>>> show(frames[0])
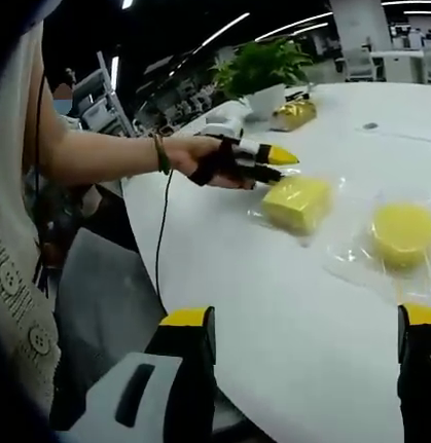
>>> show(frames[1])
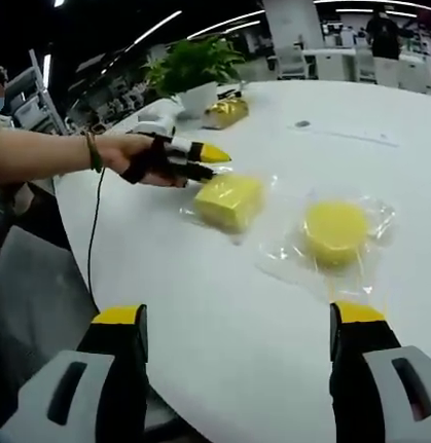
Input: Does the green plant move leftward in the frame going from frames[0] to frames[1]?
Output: yes
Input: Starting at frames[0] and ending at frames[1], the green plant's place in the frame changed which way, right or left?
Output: left
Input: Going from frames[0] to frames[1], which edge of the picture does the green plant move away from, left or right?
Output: right
